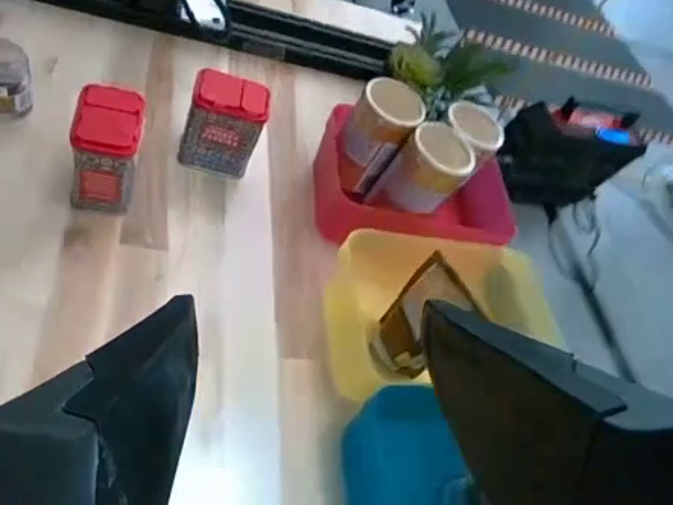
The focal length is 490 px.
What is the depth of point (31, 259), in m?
0.379
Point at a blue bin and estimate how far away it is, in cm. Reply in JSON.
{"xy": [401, 452], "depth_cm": 38.5}
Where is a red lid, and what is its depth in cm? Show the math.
Position in the image: (228, 95)
Opposite edges: (195, 85), (268, 104)
Apparent span = √((268 - 195)² + (104 - 85)²) = 75 px
Physical span ≈ 6.6 cm
Distance = focal length · physical span / apparent span = 490 · 6.6 / 75 = 43.1 cm
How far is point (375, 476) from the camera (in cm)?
31.6
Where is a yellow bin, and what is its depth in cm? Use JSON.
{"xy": [380, 256], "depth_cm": 44.2}
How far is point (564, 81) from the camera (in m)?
3.041
